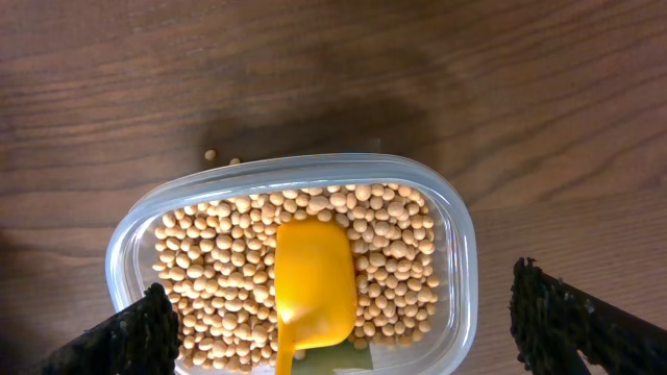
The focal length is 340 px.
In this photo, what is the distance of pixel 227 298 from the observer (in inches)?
6.60

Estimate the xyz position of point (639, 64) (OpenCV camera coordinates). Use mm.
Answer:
(184, -72, 199)

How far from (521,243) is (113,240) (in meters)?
0.238

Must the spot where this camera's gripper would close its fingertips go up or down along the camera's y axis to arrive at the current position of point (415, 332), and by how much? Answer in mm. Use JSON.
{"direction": "down", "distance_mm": 40}

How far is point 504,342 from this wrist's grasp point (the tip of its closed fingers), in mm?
46

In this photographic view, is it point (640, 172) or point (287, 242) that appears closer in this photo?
point (287, 242)

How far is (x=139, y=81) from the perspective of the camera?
196 millimetres

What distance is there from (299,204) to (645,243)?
0.794 ft

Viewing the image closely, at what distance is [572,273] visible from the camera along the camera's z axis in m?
0.234

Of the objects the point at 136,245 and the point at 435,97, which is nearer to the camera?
the point at 136,245

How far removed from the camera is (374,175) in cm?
14.4

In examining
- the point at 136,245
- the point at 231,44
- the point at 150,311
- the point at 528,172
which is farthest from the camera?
the point at 528,172

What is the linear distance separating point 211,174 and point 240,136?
2.54 inches

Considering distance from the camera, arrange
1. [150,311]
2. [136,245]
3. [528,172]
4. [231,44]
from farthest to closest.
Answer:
1. [528,172]
2. [231,44]
3. [136,245]
4. [150,311]

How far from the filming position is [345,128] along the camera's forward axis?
0.205 metres

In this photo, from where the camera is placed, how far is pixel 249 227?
6.45 inches

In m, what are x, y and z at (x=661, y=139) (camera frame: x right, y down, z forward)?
(0.208, -0.029, 0.211)

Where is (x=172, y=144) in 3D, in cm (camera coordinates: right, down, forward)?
(-9.6, -2.5, 20.5)

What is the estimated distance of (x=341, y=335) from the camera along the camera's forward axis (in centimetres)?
16.1

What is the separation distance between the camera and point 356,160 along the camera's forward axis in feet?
0.477

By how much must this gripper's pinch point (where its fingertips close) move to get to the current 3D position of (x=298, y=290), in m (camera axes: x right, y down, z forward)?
(-0.014, 0.013, 0.060)

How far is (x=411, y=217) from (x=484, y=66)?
10.6 centimetres

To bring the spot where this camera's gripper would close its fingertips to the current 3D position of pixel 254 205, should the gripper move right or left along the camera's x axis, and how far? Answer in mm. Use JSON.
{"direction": "left", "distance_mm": 36}

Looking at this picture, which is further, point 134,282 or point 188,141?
point 188,141

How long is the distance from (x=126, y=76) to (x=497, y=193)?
0.237 m

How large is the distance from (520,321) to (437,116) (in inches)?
5.83

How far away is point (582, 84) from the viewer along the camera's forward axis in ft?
0.661
